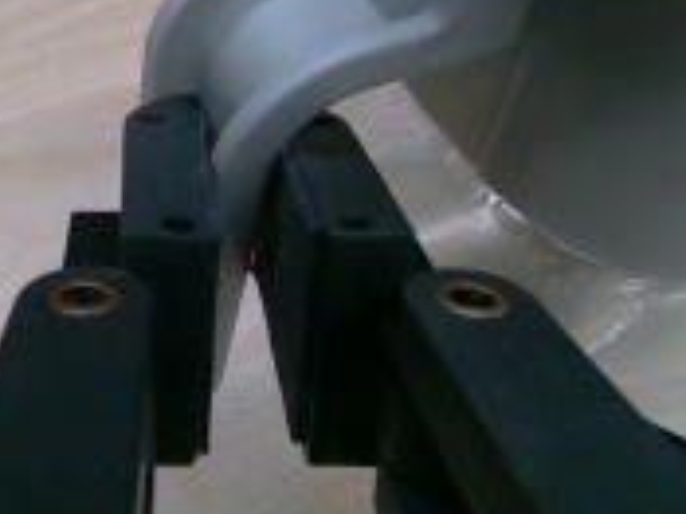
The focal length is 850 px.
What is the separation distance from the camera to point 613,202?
8.8 cm

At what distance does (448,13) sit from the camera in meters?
0.080

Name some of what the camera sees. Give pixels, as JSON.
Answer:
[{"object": "curved side handle", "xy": [284, 37]}]

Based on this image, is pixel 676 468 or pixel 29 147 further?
pixel 29 147

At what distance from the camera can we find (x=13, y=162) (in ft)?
0.585

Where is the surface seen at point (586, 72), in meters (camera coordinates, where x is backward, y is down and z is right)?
(-0.080, -0.017, 0.021)

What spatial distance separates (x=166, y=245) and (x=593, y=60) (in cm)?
4.2

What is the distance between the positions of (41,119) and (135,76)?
26mm

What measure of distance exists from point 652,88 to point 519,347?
0.025 metres

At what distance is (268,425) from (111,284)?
87 mm

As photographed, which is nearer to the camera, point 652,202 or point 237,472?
point 652,202

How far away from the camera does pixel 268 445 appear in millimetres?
155

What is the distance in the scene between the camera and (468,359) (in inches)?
2.78

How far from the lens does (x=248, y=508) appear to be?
149 mm

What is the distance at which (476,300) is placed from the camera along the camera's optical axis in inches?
3.19

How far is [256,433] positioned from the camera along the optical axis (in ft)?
0.510

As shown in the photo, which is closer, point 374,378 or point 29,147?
point 374,378

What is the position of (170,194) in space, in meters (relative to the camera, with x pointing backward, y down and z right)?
(-0.086, -0.006, -0.018)
